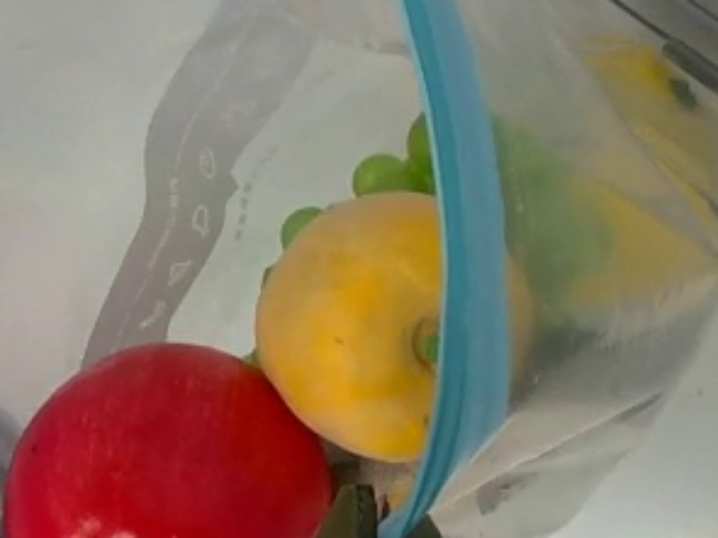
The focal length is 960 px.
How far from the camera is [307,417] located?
0.695 feet

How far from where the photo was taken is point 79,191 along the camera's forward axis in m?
0.473

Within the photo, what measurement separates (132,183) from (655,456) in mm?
264

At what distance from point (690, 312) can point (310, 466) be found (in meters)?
0.189

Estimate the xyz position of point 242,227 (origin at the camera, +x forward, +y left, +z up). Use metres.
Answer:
(0.413, 0.049, 0.017)

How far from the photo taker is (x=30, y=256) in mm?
485

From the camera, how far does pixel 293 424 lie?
21.8 cm

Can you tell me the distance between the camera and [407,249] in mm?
209

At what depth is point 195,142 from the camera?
0.432 meters

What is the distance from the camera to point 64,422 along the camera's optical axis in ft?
0.697

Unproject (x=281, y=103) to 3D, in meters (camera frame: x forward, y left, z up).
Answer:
(0.407, 0.032, 0.067)

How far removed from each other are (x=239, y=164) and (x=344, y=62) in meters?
0.064

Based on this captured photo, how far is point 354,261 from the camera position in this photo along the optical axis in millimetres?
208

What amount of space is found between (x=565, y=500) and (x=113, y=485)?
8.63 inches

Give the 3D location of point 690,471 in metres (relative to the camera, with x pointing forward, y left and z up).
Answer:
(0.354, -0.127, -0.077)

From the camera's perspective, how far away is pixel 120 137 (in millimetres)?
461
